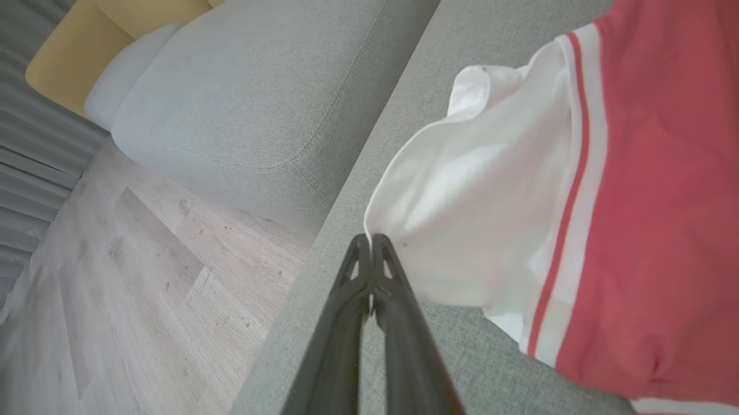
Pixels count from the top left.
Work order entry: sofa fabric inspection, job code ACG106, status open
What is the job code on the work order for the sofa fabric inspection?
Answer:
ACG106
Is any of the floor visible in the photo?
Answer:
Yes, on the left
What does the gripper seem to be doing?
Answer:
It seems to be gripping or picking up a piece of fabric by its edge.
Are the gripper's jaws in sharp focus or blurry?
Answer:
Somewhat blurry
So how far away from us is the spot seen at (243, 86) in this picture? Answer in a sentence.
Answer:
The camera is 455 mm from the spot seen at (243, 86).
